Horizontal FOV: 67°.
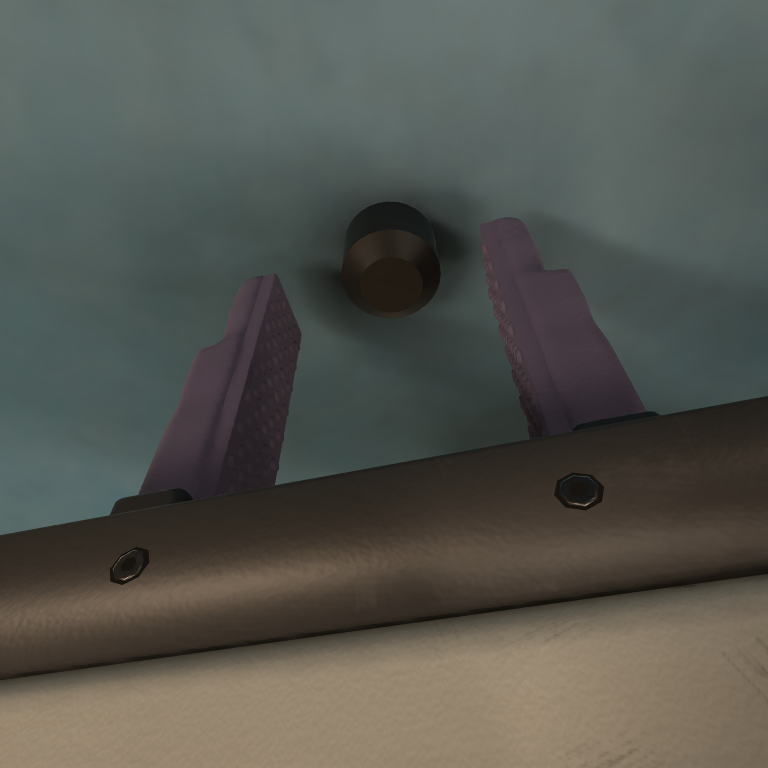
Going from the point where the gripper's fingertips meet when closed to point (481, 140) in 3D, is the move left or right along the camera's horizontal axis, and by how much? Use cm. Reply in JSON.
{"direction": "right", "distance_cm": 2.5}

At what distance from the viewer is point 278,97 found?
0.142 metres

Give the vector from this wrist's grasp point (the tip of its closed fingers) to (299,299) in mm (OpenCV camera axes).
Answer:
(-26, 1, 27)

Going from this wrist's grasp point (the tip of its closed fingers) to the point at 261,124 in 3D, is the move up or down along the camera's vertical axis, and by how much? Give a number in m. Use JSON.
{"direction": "up", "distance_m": 0.039}

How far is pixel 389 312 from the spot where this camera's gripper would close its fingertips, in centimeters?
0.8

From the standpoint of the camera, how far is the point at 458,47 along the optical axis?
13.6 cm

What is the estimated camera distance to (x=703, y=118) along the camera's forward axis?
0.479 ft

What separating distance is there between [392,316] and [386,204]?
3.0 cm

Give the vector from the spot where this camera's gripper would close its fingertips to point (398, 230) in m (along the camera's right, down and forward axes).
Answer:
(0.003, -0.012, -0.006)

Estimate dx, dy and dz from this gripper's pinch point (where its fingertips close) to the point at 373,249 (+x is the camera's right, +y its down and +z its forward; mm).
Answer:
(-3, -7, -6)

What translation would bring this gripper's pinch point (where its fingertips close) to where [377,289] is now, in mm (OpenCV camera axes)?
(-2, 2, -1)

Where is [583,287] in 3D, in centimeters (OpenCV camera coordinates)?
(6.0, -2.9, 17.6)

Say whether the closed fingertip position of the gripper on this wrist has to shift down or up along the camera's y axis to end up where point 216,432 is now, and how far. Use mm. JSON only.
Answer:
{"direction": "down", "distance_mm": 35}

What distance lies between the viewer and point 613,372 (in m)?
0.089

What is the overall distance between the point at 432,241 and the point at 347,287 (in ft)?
0.083

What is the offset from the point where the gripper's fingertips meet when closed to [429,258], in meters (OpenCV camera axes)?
(0.011, -0.006, -0.003)

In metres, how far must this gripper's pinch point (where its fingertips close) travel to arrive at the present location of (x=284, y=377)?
0.037

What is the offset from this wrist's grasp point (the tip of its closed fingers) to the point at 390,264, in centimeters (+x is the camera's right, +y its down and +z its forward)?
(0.1, -0.3, -0.6)

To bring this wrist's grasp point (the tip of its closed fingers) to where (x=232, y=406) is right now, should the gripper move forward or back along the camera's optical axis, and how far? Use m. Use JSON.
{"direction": "back", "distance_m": 0.042}

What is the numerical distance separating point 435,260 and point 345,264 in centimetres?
2.3
